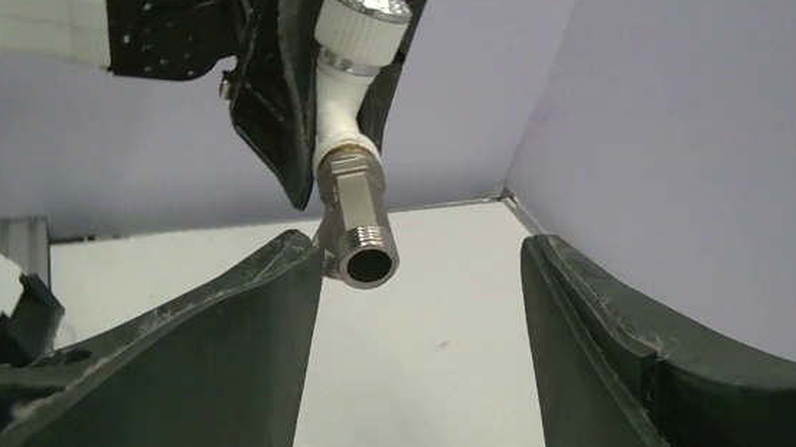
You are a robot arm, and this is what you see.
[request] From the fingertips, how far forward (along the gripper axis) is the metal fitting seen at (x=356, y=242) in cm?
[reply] 2.6
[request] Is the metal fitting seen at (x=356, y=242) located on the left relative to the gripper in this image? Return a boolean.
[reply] True
